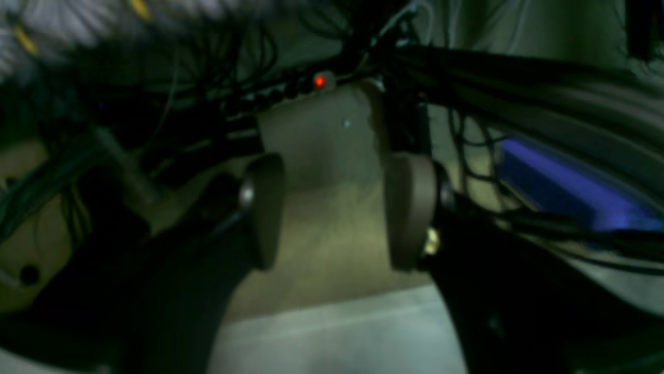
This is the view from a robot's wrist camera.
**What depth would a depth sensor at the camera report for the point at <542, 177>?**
~0.236 metres.

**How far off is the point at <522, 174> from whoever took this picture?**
~0.257 metres.

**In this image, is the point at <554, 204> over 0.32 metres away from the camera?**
No.

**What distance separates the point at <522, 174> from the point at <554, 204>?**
~0.042 metres.

